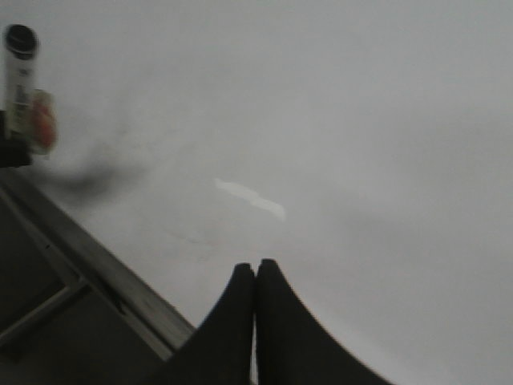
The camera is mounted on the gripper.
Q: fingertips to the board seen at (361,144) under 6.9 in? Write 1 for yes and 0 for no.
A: 1
